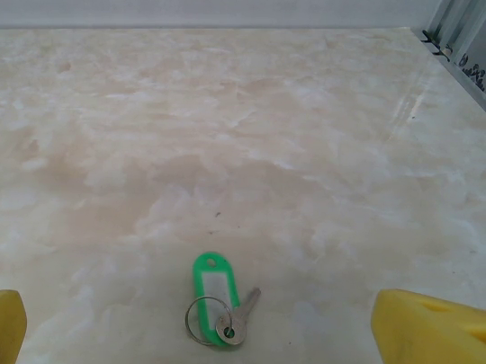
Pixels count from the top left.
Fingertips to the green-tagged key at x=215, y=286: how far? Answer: 9.2 cm
